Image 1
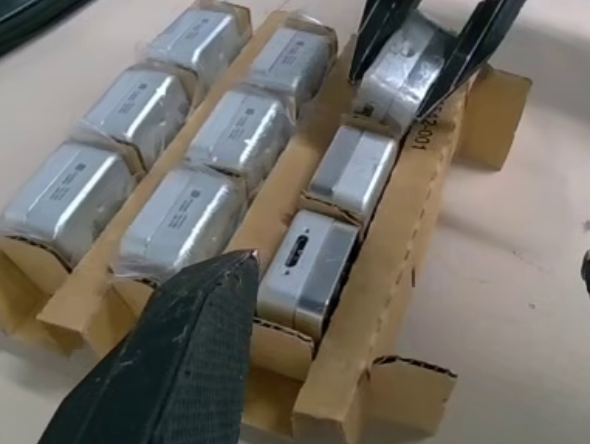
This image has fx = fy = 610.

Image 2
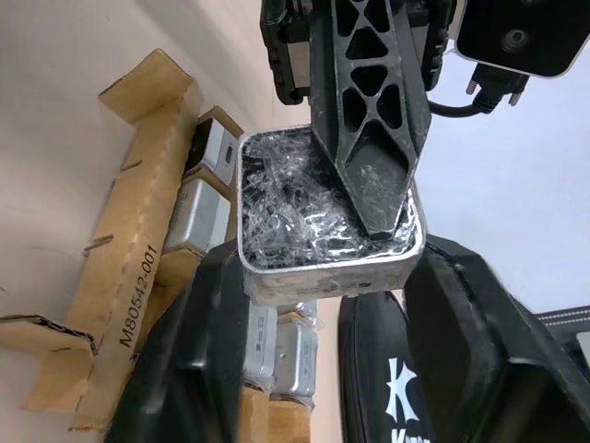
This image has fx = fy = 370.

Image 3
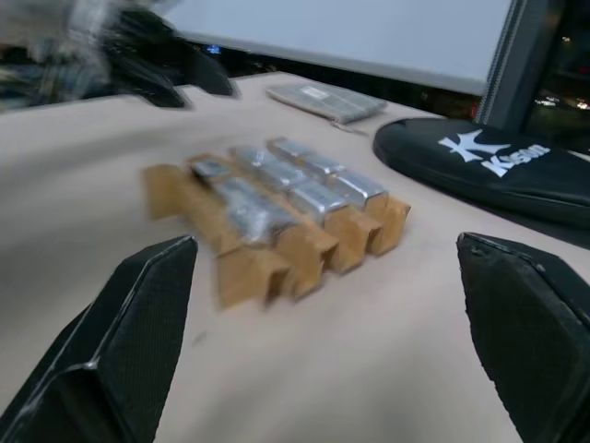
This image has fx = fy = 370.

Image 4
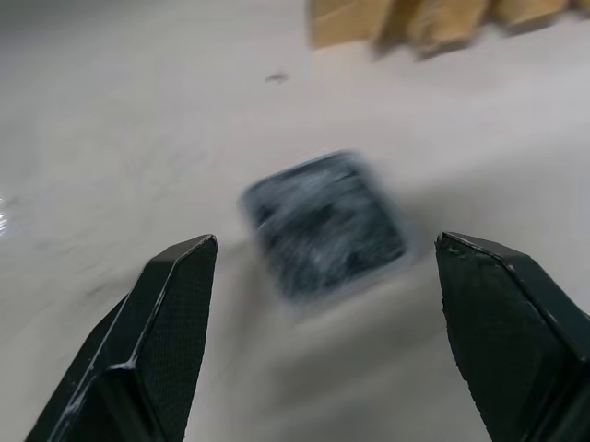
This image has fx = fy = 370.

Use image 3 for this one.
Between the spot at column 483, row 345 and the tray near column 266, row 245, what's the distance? 0.176m
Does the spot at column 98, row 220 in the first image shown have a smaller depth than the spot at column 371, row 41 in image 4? no
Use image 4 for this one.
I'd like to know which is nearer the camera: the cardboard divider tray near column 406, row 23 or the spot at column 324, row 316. the spot at column 324, row 316
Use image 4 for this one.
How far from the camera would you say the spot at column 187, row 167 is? 0.146m
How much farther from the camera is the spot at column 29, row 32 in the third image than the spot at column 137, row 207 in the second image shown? 0.137m
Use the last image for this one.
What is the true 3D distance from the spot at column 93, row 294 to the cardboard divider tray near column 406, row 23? 0.165m
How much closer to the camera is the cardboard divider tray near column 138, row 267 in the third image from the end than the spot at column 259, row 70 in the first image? 0.109m
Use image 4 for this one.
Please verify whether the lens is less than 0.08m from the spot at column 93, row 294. no
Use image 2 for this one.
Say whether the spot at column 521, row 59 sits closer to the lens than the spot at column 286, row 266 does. no
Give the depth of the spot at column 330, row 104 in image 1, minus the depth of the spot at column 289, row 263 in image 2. 0.164m
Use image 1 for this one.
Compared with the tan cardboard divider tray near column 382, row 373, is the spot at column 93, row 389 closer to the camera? yes
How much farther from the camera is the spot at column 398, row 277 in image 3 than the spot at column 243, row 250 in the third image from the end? 0.207m
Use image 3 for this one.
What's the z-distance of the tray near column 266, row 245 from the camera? 0.249m
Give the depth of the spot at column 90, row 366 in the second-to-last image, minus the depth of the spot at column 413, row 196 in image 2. -0.028m
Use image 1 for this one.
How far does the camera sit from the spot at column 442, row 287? 0.234m
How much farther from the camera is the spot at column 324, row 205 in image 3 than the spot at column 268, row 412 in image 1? 0.083m
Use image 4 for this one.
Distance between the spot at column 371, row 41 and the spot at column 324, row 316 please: 0.135m
